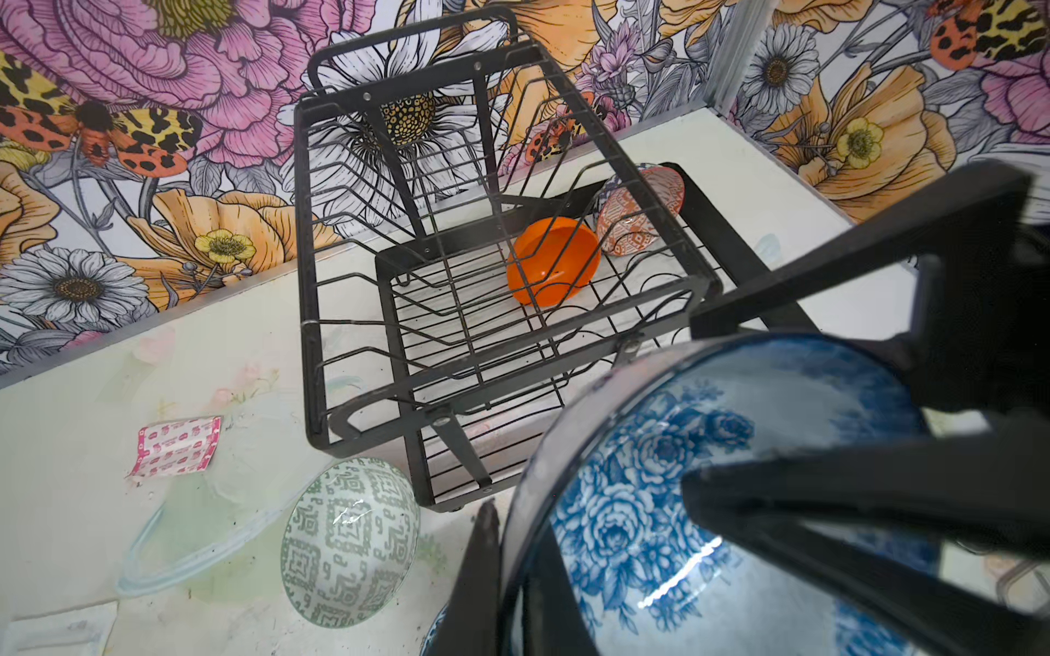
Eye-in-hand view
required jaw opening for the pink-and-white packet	5.8 centimetres.
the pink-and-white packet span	8.9 centimetres.
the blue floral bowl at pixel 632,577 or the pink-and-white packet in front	The blue floral bowl.
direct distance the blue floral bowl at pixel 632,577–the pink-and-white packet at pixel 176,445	51.5 centimetres.
